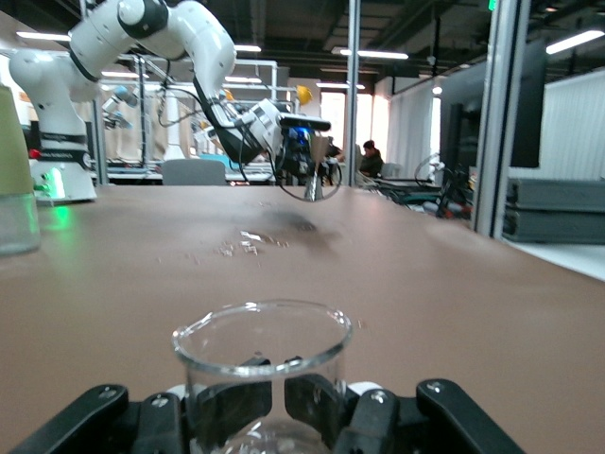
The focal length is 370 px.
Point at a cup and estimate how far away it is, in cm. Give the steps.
Position in the image: (285, 413)
Edge pixels: (186, 376), (341, 376)
Size in the image = 341 − 186 = 155 px
Actual size ≈ 4.4 cm
Depth = focal length × actual size / size in the image = 370 × 4.4 / 155 = 10.5 cm
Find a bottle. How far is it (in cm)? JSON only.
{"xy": [20, 229], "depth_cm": 51.7}
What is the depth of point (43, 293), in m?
0.381
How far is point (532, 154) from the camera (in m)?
0.946
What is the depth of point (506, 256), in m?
0.556
